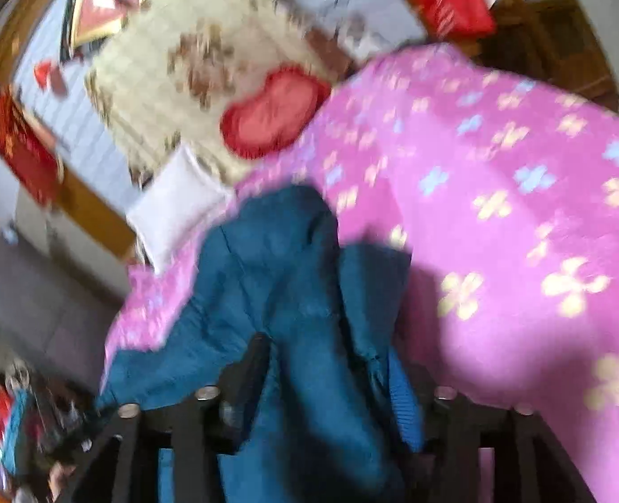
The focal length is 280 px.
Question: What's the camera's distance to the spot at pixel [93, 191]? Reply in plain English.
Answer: The depth of the spot at pixel [93, 191] is 46.6 in.

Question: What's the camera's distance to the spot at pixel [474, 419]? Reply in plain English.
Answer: The depth of the spot at pixel [474, 419] is 2.2 in.

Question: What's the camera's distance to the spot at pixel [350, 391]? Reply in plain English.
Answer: The depth of the spot at pixel [350, 391] is 4.2 in.

